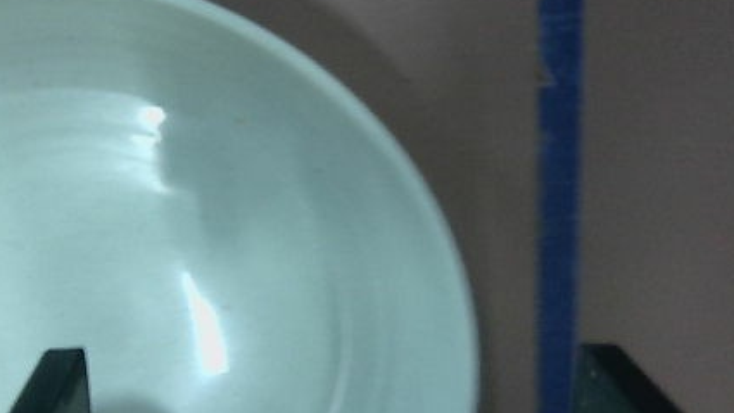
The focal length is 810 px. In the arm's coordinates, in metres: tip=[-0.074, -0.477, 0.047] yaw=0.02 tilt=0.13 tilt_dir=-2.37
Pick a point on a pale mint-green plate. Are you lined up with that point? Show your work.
Pale mint-green plate: at (2, 165)
Spot straight below the gripper: (337, 284)
Offset right in the picture ≈ -0.083 m
Offset up in the picture ≈ 0.030 m
Picture right, in the arm's axes = (cos(yaw), sin(yaw)) = (cos(0.02), sin(0.02)) = (1.000, 0.020)
Picture up, in the arm's axes = (-sin(yaw), cos(yaw)) = (-0.020, 1.000)
Move = offset right × picture right + offset up × picture up = -0.083 × (1.000, 0.020) + 0.030 × (-0.020, 1.000) = (-0.084, 0.028) m
Goal = tip + move = (-0.074, -0.477) + (-0.084, 0.028) = (-0.158, -0.449) m
Length of the move = √((-0.084)² + 0.028²) = 0.089 m
Lined up (within 0.02 m)? 0.089 ≥ 0.02, so no
